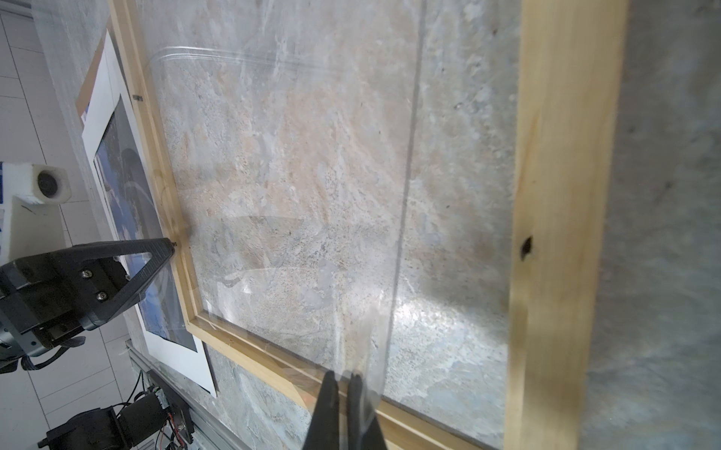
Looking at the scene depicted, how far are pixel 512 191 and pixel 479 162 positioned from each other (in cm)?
1.5

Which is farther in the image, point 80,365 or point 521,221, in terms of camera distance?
point 80,365

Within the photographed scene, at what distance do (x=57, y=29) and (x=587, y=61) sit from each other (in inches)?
27.54

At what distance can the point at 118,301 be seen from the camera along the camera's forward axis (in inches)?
9.45

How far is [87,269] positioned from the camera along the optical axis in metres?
0.234

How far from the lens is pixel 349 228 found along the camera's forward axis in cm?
13.8

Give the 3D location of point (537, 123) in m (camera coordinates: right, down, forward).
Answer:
(0.055, -0.033, 0.073)

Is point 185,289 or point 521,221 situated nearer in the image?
point 521,221

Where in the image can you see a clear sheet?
[291,175]

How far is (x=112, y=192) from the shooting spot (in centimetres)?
42.5

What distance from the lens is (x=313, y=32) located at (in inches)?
4.93

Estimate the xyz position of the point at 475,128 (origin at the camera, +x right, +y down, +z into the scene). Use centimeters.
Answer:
(4.7, -3.9, 9.2)

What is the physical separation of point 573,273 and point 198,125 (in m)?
0.257

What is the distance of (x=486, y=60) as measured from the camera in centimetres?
8.6

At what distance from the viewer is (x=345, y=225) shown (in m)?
0.140

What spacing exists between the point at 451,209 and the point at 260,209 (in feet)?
0.439

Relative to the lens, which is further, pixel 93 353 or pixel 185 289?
pixel 93 353

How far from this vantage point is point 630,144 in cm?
7.1
